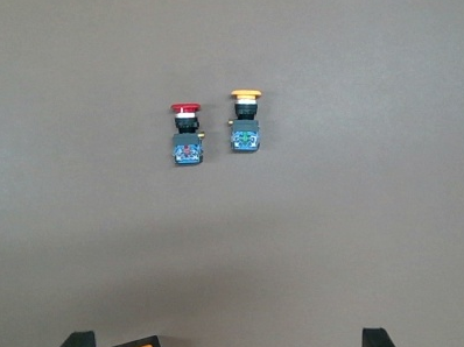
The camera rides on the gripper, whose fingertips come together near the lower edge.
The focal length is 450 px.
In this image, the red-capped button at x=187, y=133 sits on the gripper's left.
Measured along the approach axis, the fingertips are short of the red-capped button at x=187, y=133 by 427 millimeters.
